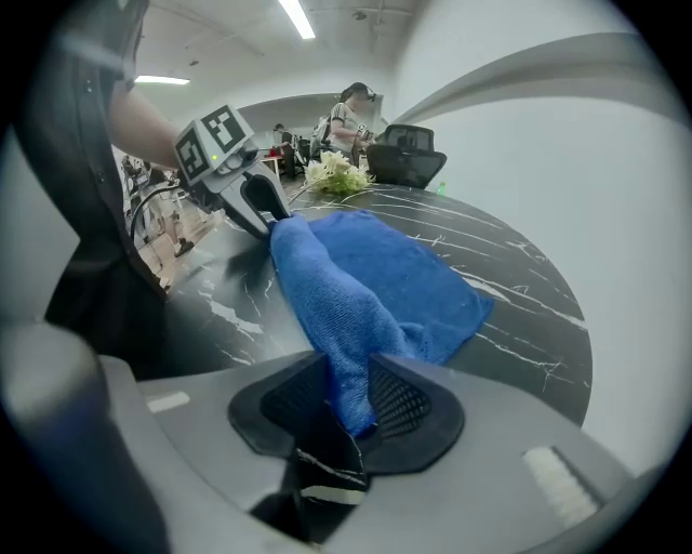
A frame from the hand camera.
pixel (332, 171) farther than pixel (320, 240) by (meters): 0.16
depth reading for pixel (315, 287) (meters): 0.14
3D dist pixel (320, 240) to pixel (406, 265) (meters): 0.13
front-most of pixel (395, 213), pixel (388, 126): pixel (395, 213)
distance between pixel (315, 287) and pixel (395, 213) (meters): 0.29
